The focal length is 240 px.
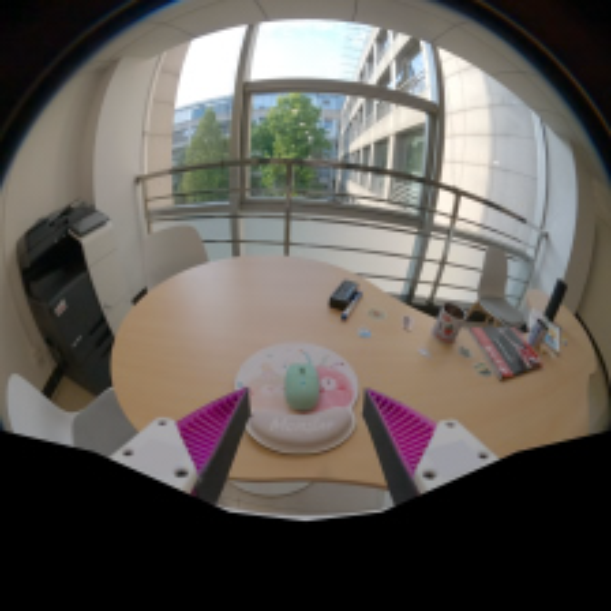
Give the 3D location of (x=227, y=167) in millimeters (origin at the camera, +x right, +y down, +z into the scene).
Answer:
(-603, -1056, 1552)

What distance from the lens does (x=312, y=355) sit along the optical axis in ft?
1.599

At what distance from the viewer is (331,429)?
13.10 inches

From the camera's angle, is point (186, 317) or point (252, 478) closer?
point (252, 478)

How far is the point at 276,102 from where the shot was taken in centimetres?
125.1

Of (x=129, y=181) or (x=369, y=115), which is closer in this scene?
(x=369, y=115)

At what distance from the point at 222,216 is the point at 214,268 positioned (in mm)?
1136

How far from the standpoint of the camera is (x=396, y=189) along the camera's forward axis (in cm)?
157.5

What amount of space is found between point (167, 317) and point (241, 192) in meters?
1.448

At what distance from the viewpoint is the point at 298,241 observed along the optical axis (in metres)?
1.822

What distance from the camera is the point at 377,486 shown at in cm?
26.6

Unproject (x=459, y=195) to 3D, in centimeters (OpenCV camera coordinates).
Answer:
(118.3, -84.4, 140.4)

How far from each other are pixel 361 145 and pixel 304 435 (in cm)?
177.0

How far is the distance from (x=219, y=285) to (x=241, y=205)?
1.272 metres

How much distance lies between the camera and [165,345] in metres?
0.481

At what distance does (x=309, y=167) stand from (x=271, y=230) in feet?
1.902

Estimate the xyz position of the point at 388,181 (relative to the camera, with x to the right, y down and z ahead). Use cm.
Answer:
(62.0, -92.4, 154.3)

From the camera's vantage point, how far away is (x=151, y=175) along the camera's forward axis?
1489mm

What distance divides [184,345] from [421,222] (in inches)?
73.63

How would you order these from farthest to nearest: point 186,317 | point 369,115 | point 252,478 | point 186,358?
point 369,115 → point 186,317 → point 186,358 → point 252,478

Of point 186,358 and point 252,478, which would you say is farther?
point 186,358

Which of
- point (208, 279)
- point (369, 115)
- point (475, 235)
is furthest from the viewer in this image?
point (475, 235)

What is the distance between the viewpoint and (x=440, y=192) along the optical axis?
149.9 cm
